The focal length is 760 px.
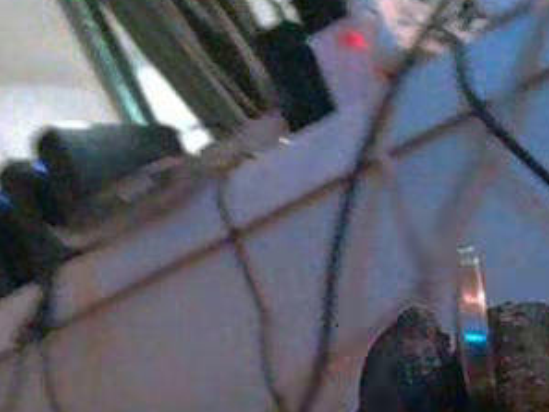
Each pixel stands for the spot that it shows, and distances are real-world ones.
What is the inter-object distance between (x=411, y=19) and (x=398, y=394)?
1.480 ft

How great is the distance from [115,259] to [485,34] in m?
0.310

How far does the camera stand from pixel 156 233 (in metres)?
0.548

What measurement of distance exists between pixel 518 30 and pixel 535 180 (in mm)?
87

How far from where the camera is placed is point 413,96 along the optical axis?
0.455m

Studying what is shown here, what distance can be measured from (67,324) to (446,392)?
570mm

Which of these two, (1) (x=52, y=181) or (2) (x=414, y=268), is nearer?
(2) (x=414, y=268)

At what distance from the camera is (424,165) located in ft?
1.512

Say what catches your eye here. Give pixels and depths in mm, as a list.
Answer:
- thin metal utensil [470,285]: 92 mm

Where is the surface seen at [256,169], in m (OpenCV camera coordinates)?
(-0.011, -0.023, 0.508)

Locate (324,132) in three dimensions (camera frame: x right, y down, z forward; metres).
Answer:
(0.033, -0.046, 0.483)

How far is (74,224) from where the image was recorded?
54.3 cm

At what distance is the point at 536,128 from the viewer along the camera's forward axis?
0.427m

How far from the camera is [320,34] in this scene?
552 mm

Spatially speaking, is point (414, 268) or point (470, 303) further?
point (414, 268)

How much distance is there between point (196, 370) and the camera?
22.08 inches

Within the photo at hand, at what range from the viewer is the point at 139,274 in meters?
0.564
